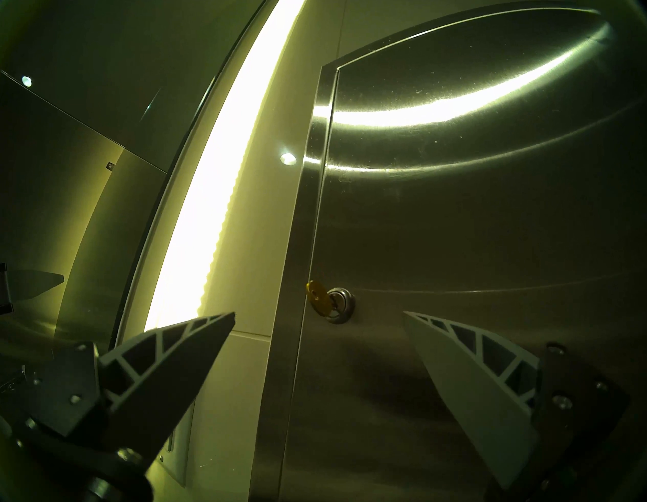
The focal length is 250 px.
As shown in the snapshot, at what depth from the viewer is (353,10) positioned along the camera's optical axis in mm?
309

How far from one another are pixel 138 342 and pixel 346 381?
0.10m

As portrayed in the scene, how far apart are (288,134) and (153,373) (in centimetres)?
26.5

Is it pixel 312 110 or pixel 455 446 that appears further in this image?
pixel 312 110

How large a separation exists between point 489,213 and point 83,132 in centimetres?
115.4

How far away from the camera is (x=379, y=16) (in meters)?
0.27

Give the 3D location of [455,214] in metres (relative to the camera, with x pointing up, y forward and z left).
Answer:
(0.020, 0.132, -0.073)

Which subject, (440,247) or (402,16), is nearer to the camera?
(440,247)

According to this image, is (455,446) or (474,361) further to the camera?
(455,446)

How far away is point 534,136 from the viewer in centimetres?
11.9

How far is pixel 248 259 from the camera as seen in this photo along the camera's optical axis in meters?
0.23

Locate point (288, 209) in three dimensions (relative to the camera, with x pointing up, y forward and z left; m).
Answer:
(0.038, 0.224, 0.032)

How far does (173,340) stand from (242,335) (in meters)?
0.13

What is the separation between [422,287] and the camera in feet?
0.42

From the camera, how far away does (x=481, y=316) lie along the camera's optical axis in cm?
10.9

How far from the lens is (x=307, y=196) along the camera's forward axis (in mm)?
205

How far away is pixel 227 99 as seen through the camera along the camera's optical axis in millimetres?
320
